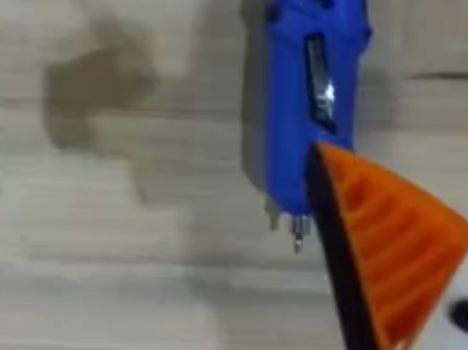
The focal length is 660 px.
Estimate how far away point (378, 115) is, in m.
0.383
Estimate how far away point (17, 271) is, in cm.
39.5
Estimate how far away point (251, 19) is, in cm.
36.9
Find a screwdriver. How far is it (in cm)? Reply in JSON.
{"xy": [314, 29], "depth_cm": 33.1}
